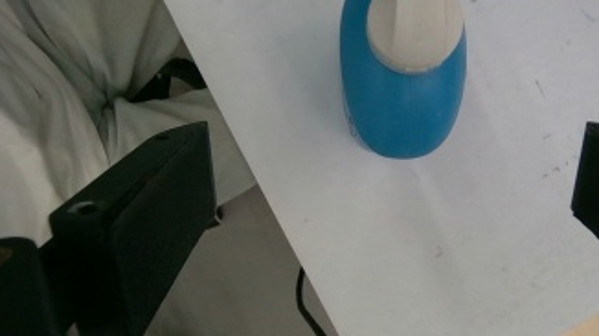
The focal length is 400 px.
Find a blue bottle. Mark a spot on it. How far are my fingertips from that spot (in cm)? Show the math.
Where the fingertips would meet: pixel (387, 138), depth ≈ 11.2 cm
Blue bottle: pixel (403, 52), depth ≈ 13.1 cm
Ahead = object depth − fingertip depth = 13.1 − 11.2 = 1.9 cm
Right of the fingertips ≈ 0.7 cm
Down from the fingertips ≈ -2.7 cm
Straight-line distance = √(ahead² + right² + down²) = √(1.9² + 0.7² + (-2.7)²) = 3.4 cm
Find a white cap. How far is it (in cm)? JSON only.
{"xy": [414, 13], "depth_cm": 12.6}
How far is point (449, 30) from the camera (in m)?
0.129
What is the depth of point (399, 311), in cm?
31.5
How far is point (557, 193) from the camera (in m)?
0.322
